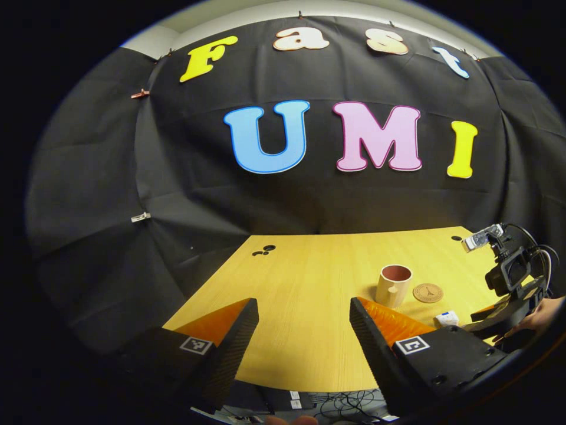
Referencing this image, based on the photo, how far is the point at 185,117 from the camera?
65.7 centimetres

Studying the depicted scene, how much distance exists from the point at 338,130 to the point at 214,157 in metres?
0.50

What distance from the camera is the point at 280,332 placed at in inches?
13.18

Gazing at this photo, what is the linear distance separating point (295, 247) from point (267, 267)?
173 millimetres

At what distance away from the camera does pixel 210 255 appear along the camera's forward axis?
0.87 metres

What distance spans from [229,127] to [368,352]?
2.606 ft

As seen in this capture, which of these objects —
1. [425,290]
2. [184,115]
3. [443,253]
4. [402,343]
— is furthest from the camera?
[184,115]

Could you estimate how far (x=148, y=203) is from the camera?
65.8cm

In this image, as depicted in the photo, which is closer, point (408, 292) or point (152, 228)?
point (408, 292)

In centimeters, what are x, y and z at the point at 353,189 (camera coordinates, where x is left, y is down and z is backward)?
(-26.9, -10.1, -68.4)

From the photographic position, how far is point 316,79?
1.746 feet

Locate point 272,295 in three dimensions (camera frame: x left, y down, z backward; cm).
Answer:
(3.5, 25.5, -46.9)

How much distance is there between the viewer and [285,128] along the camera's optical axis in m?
0.63

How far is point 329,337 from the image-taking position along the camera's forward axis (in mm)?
302

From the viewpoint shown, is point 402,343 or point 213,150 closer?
point 402,343

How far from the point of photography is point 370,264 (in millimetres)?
544

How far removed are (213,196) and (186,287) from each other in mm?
527

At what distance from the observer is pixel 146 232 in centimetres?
65.3

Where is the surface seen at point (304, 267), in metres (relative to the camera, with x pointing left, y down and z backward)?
(-0.068, 0.203, -0.592)

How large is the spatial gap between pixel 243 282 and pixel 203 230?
0.41m

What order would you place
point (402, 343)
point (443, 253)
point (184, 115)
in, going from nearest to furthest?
point (402, 343) → point (443, 253) → point (184, 115)

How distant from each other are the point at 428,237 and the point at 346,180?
0.47 metres

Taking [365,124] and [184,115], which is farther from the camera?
[184,115]
